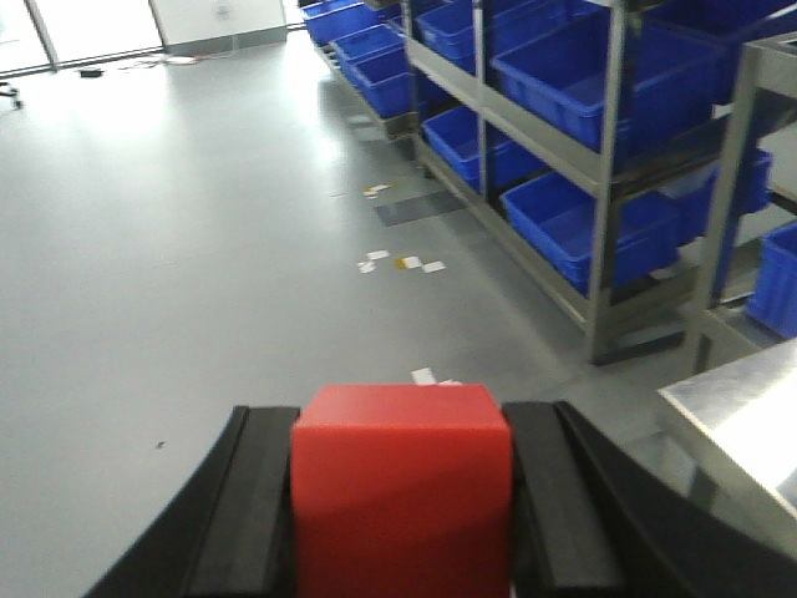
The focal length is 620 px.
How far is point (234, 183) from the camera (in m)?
2.811
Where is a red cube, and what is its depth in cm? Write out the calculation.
Location: (402, 467)
Edges: (292, 491), (509, 491)
Apparent size = 509 - 292 = 217 px
Actual size ~ 3.3 cm
Distance from the camera = focal length * actual size / apparent size = 620 * 3.3 / 217 = 9.4 cm
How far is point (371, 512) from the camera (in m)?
0.094
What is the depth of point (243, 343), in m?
1.745
